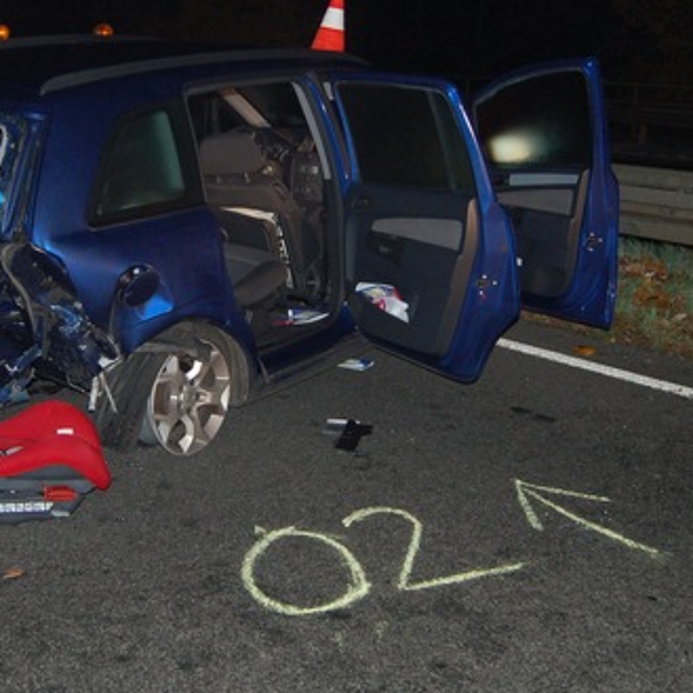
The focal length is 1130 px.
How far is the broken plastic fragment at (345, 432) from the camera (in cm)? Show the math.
Edge pixels: (324, 432), (372, 432)
Real size: about 23.1 cm
Size in the image = 372 - 324 = 48 px
Depth = focal length * real size / size in the image = 1130 * 23.1 / 48 = 543.8 cm
